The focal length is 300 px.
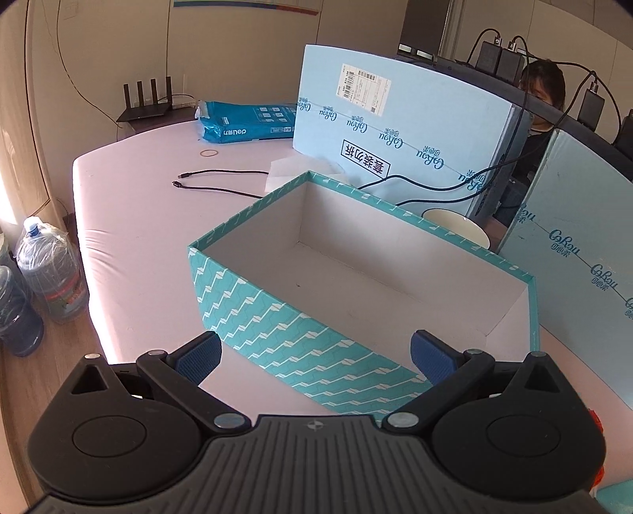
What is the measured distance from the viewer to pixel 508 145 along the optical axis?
1.046 feet

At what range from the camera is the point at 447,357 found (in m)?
0.10

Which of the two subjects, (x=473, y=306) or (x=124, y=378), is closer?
(x=124, y=378)

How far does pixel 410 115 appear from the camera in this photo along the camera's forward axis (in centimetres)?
41.1

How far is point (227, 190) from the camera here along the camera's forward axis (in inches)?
19.53

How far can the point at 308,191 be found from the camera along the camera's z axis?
1.181 feet

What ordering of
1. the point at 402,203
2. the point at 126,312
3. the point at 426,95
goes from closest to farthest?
the point at 126,312 → the point at 426,95 → the point at 402,203

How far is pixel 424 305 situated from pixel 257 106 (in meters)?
0.70

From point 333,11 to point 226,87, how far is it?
42.84 inches

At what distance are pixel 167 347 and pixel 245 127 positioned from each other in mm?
590

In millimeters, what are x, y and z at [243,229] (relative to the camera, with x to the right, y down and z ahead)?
(-69, -34, 278)

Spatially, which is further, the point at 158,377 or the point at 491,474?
the point at 158,377

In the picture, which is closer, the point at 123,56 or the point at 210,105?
the point at 210,105

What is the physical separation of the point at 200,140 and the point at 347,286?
22.27 inches

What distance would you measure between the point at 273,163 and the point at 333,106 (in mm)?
169

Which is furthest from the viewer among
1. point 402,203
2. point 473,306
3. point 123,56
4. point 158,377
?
point 123,56

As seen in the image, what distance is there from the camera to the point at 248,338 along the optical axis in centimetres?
24.6

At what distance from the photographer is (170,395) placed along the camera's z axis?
67 millimetres

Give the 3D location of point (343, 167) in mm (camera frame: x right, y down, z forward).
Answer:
(57, -200, 578)

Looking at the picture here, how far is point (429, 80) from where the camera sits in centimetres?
35.5

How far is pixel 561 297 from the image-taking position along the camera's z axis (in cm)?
32.0

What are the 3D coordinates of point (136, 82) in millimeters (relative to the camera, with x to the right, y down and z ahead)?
(-999, -1021, 1189)

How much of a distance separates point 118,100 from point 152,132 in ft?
3.13
